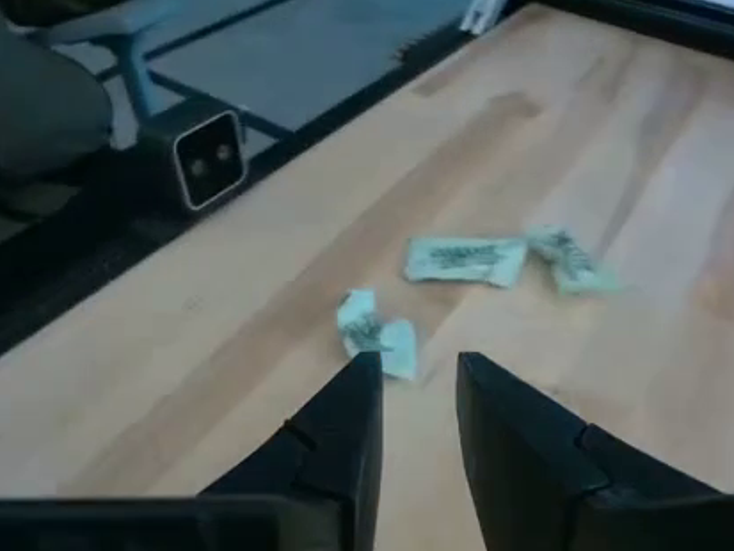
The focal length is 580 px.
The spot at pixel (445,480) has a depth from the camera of 0.215 meters.
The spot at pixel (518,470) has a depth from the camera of 0.076 meters.
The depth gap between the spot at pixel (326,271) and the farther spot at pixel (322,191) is 0.045 meters.
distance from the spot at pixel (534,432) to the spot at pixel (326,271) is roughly 0.222 meters
